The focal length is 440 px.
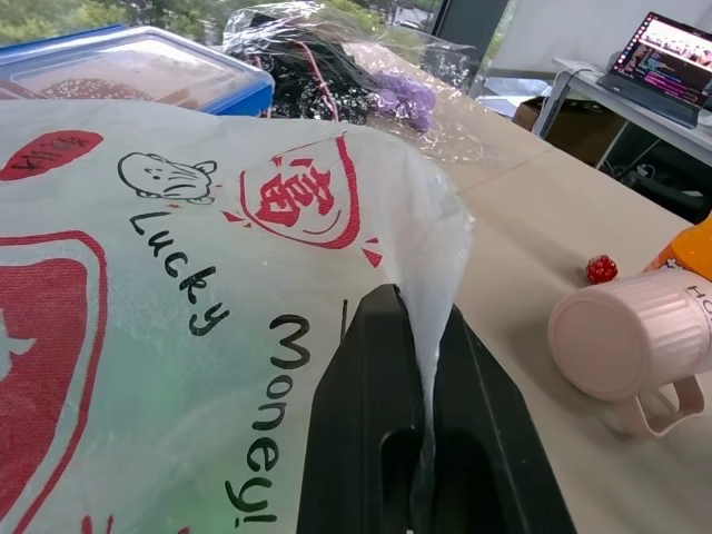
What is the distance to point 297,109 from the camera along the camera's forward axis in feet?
1.448

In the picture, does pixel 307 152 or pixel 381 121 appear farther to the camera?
pixel 381 121

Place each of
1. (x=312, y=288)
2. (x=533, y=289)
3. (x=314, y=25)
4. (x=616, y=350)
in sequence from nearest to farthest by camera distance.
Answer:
(x=312, y=288) < (x=616, y=350) < (x=533, y=289) < (x=314, y=25)

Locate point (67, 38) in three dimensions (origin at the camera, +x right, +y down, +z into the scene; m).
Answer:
(-0.219, -0.174, 0.329)

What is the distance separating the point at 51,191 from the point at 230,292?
70 millimetres

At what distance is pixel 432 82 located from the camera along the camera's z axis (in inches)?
22.92

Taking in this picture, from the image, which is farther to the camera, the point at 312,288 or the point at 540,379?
the point at 540,379

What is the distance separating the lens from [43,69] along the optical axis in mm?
286

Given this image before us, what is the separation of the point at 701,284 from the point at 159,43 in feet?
1.507

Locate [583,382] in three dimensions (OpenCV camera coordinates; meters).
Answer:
(0.150, 0.076, 0.287)

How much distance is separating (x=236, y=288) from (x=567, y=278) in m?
0.359

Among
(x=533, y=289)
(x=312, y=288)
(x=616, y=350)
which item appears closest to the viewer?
(x=312, y=288)

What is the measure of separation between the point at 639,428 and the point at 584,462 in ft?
0.159

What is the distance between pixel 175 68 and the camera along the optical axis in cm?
35.0

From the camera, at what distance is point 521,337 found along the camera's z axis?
0.322m

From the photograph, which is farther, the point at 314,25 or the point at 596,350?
the point at 314,25

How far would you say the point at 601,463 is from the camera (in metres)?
0.261

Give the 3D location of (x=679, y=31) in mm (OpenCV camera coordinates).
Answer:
(942, -689, 1263)

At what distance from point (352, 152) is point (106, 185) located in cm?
7.8

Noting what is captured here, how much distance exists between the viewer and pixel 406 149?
0.129 metres

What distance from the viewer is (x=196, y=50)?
385mm

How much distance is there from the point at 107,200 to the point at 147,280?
37mm

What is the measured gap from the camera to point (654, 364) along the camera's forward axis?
0.823 feet
